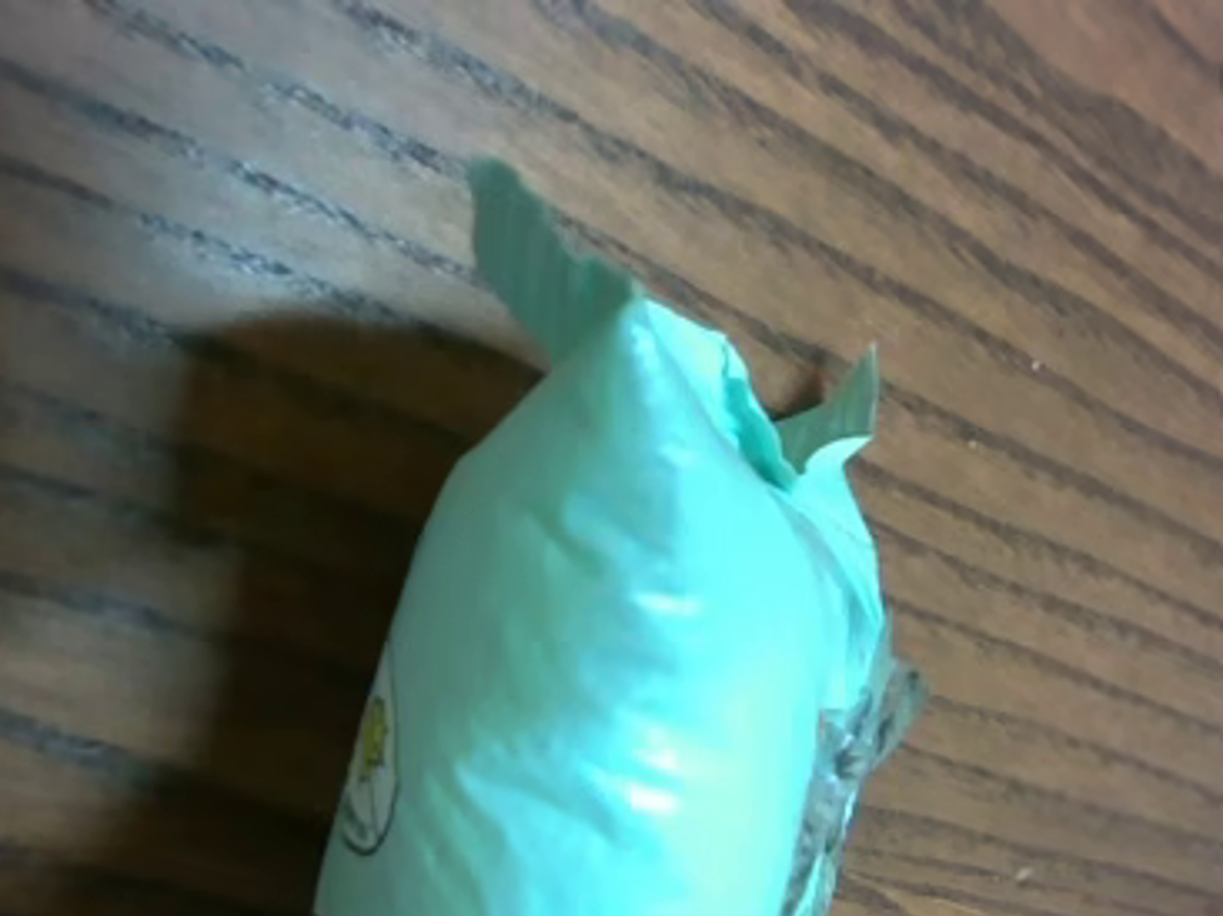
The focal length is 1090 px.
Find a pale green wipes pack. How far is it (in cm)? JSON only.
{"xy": [633, 670], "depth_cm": 6.1}
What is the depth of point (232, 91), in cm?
8.5
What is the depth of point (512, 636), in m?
0.06
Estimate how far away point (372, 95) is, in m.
0.09
